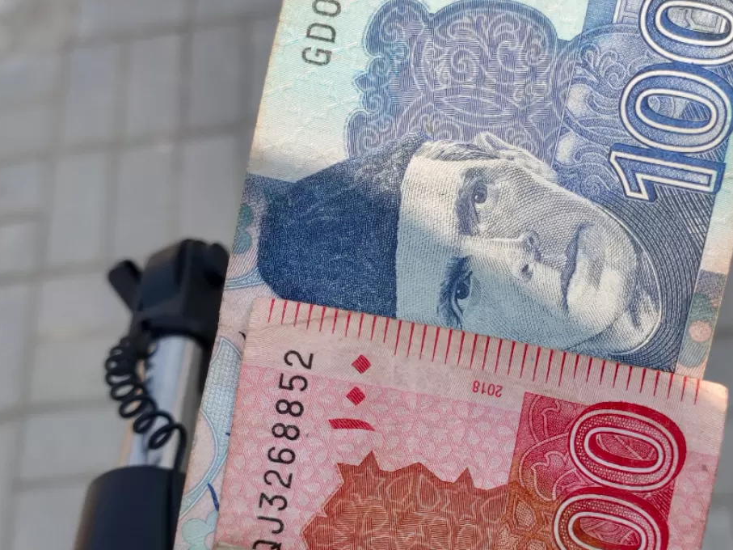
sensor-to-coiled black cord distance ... 24 centimeters
